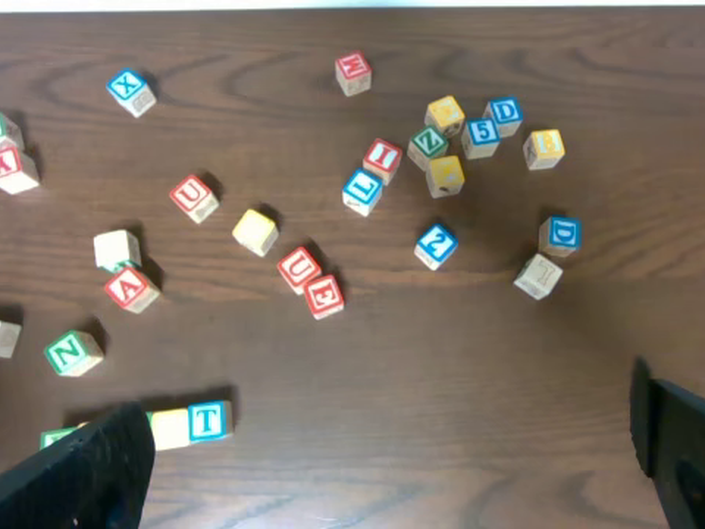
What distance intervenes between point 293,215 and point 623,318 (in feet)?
1.162

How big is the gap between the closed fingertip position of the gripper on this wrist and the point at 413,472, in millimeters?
373

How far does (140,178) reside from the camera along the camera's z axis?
509 mm

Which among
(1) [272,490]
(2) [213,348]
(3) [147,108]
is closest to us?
(1) [272,490]

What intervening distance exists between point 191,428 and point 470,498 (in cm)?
25.4

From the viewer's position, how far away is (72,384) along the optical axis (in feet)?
1.485

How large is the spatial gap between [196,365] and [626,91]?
1.848 ft

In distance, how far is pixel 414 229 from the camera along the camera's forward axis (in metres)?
0.493

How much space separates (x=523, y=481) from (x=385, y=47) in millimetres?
485

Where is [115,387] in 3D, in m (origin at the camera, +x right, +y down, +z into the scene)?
(-0.217, 0.113, 0.452)

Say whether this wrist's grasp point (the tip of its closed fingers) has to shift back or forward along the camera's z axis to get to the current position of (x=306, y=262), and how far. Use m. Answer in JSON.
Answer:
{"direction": "forward", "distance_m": 0.356}

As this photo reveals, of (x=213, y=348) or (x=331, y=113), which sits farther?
(x=331, y=113)

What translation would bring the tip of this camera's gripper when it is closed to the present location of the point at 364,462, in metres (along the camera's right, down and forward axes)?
(0.006, 0.145, 0.339)

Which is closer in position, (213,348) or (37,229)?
(213,348)

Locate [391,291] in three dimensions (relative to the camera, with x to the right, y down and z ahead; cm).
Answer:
(4.0, 2.7, 47.5)

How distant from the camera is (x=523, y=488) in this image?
42.6cm

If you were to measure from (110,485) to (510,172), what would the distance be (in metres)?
0.499

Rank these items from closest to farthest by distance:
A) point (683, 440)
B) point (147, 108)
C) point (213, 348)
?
point (683, 440) → point (213, 348) → point (147, 108)

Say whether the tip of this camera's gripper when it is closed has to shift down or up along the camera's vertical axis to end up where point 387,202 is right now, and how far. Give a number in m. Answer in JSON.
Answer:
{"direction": "up", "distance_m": 0.100}

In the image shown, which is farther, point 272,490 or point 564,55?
point 564,55

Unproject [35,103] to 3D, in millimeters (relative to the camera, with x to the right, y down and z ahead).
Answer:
(-341, -174, 533)

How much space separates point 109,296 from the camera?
47.5cm

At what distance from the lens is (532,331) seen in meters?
0.464

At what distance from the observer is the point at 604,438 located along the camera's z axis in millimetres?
436

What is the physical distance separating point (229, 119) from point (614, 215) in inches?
16.98

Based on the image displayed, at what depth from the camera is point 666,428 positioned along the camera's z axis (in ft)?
0.251

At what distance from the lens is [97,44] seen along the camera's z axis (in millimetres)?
554
